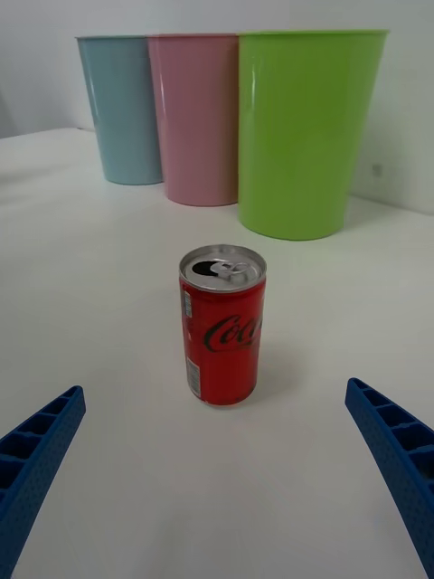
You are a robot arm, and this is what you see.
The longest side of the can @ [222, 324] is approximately 111 millimetres.
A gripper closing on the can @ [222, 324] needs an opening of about 50 millimetres.
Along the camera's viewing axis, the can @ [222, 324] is 206 millimetres out.
